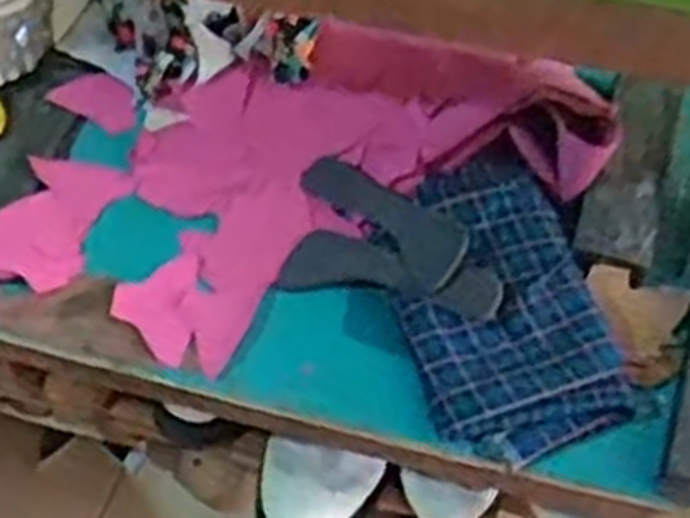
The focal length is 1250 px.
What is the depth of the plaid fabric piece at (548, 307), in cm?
84.0
